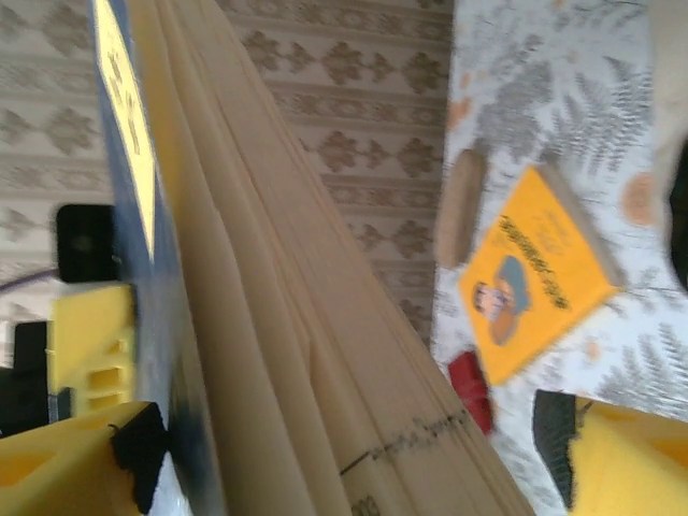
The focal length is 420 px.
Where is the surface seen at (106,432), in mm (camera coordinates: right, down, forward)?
(-43, 31, 74)

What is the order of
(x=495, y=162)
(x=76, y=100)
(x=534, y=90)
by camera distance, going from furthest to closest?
1. (x=76, y=100)
2. (x=495, y=162)
3. (x=534, y=90)

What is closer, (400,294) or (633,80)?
(633,80)

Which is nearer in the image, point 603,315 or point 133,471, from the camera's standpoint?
point 133,471

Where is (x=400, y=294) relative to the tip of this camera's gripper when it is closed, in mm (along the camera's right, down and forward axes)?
(93, 29, 655)

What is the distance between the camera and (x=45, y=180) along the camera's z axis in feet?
2.024

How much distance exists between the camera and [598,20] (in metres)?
0.355

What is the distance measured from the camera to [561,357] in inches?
15.34

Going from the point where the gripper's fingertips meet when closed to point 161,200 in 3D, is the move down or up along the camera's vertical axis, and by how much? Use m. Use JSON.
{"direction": "up", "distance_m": 0.047}

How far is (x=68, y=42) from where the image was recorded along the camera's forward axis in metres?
0.601

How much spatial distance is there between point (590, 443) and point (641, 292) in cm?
29.3

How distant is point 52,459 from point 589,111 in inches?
16.72

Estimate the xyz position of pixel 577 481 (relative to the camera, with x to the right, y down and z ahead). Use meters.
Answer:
(0.044, 0.042, 0.078)

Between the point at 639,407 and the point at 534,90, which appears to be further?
the point at 534,90

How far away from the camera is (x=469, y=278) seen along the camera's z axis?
53.2 cm

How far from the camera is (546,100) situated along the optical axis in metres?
0.419

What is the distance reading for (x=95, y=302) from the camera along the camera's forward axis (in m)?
0.141

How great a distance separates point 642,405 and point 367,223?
1.588 ft

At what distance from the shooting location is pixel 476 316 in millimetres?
514

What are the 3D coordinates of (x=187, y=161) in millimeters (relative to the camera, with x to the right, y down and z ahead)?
(-28, -17, 73)

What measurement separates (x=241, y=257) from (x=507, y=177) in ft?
1.559

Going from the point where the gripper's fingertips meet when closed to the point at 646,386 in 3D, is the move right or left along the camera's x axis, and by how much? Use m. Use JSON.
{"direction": "right", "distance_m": 0.218}

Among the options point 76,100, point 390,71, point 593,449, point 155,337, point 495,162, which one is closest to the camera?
point 593,449

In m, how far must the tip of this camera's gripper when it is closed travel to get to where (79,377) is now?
0.100

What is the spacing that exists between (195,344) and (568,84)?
431 mm

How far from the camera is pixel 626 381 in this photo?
32.0 centimetres

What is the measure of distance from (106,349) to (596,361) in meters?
0.363
